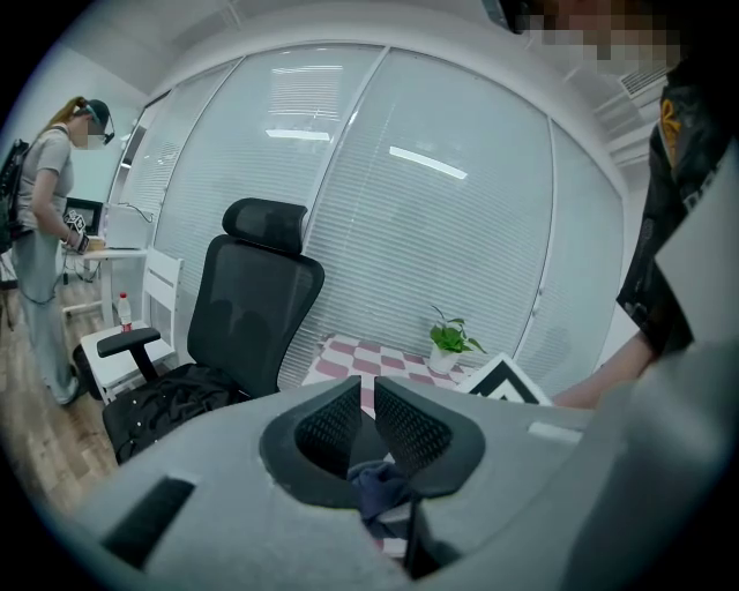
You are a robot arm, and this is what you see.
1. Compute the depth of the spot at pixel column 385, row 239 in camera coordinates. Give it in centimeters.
66.0 cm
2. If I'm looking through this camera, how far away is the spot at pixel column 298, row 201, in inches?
24.5 in
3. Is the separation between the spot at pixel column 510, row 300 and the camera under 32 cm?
Nope
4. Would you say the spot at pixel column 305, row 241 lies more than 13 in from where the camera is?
Yep
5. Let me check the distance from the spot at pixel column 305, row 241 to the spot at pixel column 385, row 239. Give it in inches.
12.5 in
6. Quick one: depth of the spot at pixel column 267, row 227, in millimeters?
520 mm
